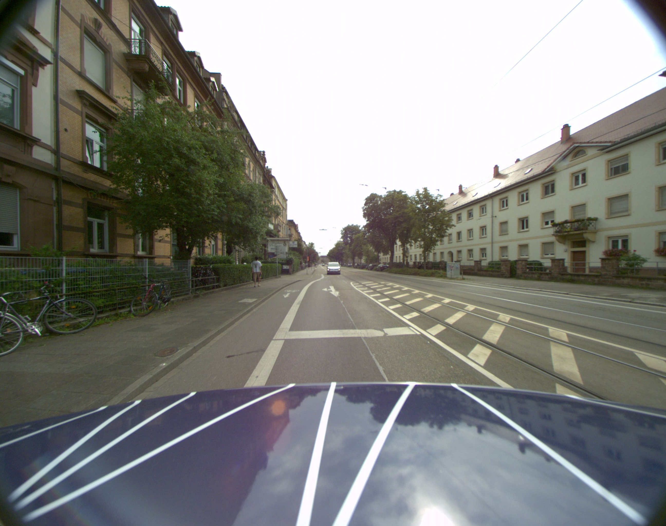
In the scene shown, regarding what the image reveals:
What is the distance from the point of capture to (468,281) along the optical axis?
19682 mm

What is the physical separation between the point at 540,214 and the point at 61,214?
34.7m

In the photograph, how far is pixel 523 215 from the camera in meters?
25.8

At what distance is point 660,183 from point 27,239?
32.7 m

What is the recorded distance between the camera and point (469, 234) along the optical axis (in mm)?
35247

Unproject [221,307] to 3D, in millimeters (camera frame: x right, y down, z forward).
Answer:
(-3950, 1457, 8172)

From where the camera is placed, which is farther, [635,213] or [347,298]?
[635,213]

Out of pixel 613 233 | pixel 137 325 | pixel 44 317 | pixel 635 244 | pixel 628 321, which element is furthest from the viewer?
pixel 613 233

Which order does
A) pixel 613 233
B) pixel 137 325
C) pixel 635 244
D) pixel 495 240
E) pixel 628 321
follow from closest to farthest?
pixel 137 325 < pixel 628 321 < pixel 635 244 < pixel 613 233 < pixel 495 240

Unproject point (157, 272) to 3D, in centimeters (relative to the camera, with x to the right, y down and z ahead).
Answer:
(-554, 21, 734)

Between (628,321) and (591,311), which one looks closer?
(628,321)

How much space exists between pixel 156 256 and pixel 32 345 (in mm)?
11152

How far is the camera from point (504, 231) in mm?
28575

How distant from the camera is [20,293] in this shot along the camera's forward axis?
4.13 metres

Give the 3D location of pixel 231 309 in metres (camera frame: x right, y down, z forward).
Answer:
(-3.46, 1.47, 7.91)

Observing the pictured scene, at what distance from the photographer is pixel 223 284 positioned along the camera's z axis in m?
11.4

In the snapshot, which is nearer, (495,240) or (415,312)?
(415,312)

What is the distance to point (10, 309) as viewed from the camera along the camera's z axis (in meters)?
3.97

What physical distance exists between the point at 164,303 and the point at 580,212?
30202mm

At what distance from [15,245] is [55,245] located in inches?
43.2

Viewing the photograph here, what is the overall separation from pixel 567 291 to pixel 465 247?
24.6 metres

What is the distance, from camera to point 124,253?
38.0 feet

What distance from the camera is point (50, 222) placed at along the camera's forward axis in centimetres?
826
